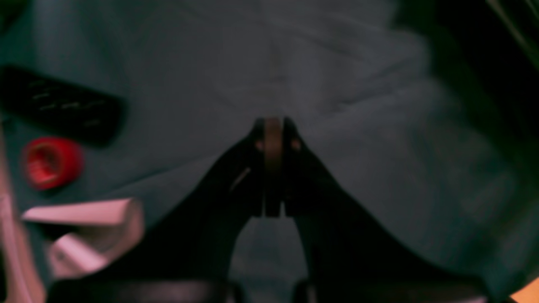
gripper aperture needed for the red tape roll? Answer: 5.4 centimeters
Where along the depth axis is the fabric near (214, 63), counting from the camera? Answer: 18.9 centimeters
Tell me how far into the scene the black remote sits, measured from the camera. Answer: 19.4 centimeters
